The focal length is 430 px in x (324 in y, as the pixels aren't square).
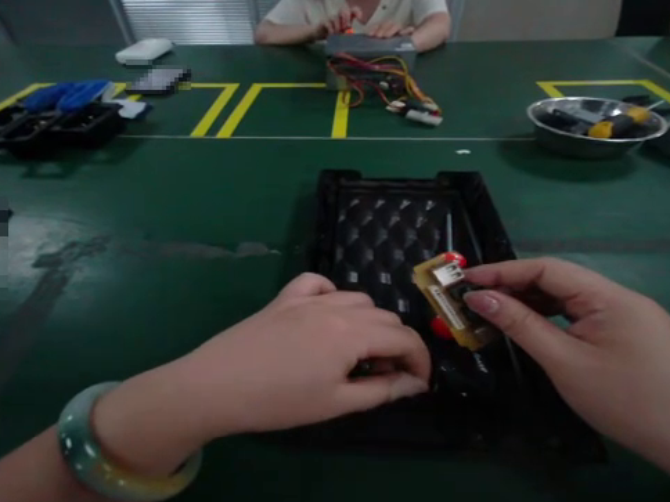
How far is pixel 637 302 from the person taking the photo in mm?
200

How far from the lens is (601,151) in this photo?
1.924 feet

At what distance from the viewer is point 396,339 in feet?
0.777

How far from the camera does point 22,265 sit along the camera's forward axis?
1.359 ft

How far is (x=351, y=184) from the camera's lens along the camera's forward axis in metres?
0.492

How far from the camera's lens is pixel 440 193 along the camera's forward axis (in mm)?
485

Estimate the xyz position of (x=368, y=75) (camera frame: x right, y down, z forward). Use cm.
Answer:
(5.4, -39.1, 70.5)

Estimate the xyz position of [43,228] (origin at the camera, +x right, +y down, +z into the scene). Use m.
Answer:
(-0.324, -0.033, 0.461)

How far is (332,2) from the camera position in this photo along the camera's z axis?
1106 mm

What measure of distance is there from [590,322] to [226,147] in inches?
21.63

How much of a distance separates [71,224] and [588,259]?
0.535 metres

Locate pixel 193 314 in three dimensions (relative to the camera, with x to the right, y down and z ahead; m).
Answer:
(-0.119, 0.070, 0.359)

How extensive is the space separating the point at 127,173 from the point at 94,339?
326 millimetres

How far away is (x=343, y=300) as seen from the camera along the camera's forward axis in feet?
0.859

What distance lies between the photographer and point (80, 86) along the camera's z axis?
64.7cm

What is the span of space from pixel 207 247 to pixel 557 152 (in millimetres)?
487
